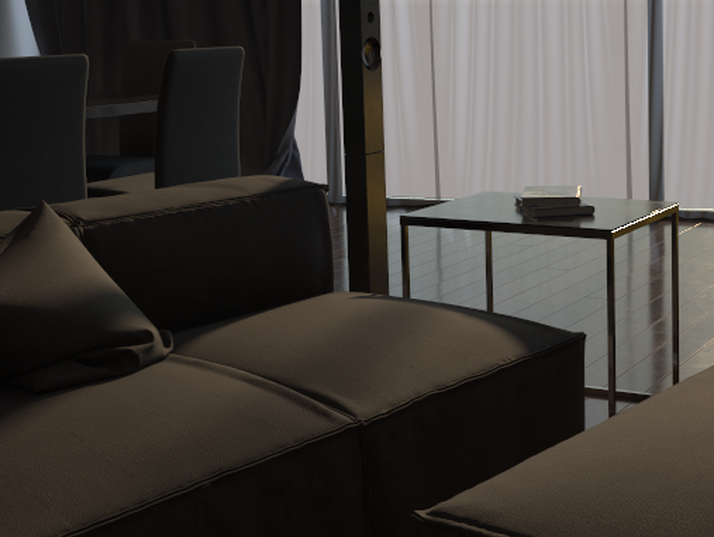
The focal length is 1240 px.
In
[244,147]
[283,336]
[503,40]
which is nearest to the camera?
[283,336]

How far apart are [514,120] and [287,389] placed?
174 inches

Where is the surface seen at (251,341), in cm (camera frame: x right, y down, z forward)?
(-20, 14, 259)

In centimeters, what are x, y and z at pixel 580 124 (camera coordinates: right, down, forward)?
(114, -74, 634)

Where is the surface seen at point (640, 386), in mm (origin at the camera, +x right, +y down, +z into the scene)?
(805, 348, 3541)

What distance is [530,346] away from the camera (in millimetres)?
2603

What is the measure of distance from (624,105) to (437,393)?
4.14 meters

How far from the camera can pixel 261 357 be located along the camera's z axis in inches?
98.2

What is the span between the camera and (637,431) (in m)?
1.98

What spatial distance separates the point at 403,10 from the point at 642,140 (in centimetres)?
150

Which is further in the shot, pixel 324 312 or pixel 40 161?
pixel 40 161

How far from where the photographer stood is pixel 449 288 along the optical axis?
4.94 metres

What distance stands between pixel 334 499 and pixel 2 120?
206 centimetres

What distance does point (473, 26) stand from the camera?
256 inches

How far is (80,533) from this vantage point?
1.87 metres

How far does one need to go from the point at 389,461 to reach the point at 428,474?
107 mm

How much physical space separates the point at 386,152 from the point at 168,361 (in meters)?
4.51

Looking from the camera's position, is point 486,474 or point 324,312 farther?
point 324,312

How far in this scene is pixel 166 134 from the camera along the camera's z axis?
435cm

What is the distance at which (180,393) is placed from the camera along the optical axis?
7.44 ft

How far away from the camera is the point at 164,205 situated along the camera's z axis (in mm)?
2939

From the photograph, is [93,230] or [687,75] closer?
[93,230]

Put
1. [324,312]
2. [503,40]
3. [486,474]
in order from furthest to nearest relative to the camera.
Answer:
[503,40]
[324,312]
[486,474]
